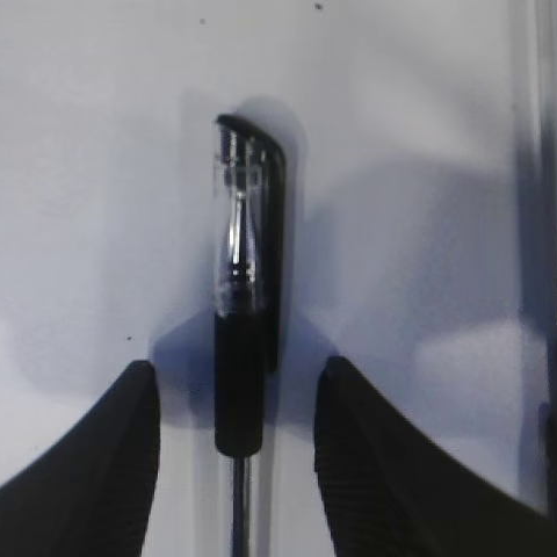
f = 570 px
Q1. alignment move for the black cap at x=241, y=290?
A1. right: 2 millimeters, then up: 24 millimeters

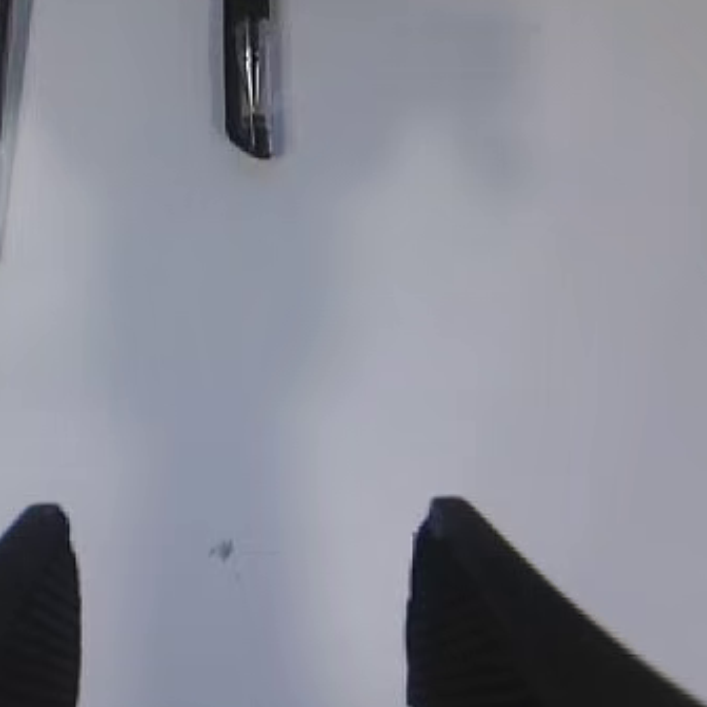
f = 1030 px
Q2. alignment move for the pens at x=1, y=41?
A2. left: 64 millimeters, then up: 22 millimeters

